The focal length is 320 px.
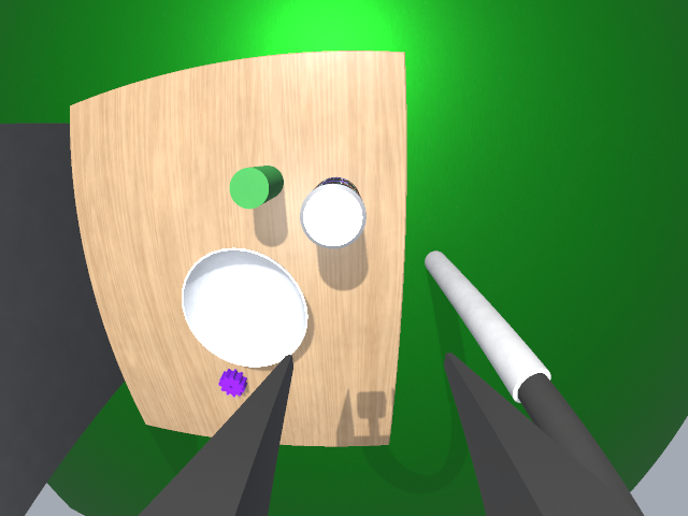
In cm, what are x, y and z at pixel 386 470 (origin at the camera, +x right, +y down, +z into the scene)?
(26.9, 134.7, 167.9)

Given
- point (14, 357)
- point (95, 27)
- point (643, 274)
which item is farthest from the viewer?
point (643, 274)

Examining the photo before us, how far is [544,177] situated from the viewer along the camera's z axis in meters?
1.13

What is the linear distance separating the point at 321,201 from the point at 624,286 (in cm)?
191.1

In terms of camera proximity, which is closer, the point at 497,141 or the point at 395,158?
the point at 395,158

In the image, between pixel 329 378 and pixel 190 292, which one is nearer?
pixel 190 292

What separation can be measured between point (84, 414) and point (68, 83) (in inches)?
59.61

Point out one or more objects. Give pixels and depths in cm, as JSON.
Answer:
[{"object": "gear", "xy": [232, 383], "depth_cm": 49.1}, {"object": "can", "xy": [333, 214], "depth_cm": 30.5}, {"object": "cylinder", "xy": [255, 186], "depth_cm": 33.0}, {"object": "bowl", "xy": [244, 307], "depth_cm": 46.7}]

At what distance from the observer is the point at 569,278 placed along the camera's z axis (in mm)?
1277

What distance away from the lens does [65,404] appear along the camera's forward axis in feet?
1.55

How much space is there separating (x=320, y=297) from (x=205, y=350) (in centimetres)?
23.4

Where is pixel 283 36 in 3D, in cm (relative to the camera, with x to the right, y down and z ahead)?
(-22.9, -83.9, 97.4)

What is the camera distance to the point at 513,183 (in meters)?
1.15

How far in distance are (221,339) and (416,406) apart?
1.35 meters

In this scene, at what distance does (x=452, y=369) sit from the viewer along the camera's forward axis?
0.11 m

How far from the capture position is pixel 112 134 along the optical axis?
1.257 feet

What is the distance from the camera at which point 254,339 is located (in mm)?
473

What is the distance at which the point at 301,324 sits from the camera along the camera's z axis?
438 mm
